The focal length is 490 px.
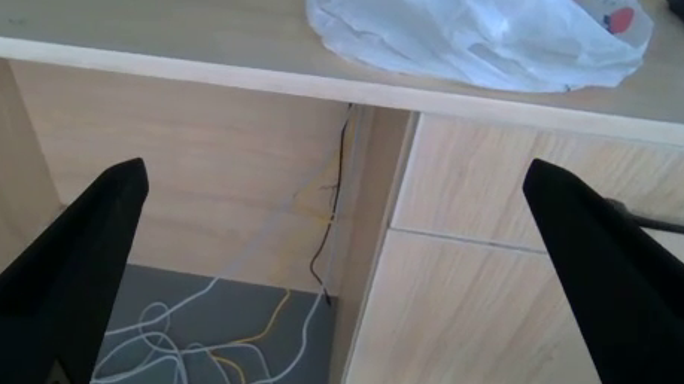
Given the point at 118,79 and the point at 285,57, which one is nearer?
the point at 285,57

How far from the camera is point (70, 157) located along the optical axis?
1.07 metres

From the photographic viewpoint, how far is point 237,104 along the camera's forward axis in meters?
0.95

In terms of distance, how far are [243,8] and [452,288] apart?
351 mm

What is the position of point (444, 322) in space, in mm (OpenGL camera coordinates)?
(118, -149, -566)

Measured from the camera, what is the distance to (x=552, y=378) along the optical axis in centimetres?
62.4

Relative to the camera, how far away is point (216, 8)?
44.6 centimetres

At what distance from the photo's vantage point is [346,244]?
1.16m

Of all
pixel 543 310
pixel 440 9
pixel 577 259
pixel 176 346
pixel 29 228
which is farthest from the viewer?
pixel 176 346

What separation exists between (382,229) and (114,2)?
1.095 feet

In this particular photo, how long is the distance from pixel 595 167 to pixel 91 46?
0.41 metres

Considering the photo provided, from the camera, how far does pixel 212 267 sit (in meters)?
1.31

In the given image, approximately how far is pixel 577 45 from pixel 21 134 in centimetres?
107.0

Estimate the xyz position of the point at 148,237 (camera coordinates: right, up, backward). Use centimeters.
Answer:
(-50.7, -12.1, -125.3)

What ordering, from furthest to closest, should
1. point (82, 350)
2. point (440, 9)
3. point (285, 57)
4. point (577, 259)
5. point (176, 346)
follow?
point (176, 346) > point (285, 57) > point (440, 9) > point (577, 259) > point (82, 350)

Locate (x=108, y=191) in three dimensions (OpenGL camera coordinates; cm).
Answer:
(-5.2, 0.0, -10.6)

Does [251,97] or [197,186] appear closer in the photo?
[251,97]

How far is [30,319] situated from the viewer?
0.07 metres

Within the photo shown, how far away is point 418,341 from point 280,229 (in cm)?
63.7

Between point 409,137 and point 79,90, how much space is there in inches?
32.10

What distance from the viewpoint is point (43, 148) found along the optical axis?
1.07 m

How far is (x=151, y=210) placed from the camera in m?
1.18
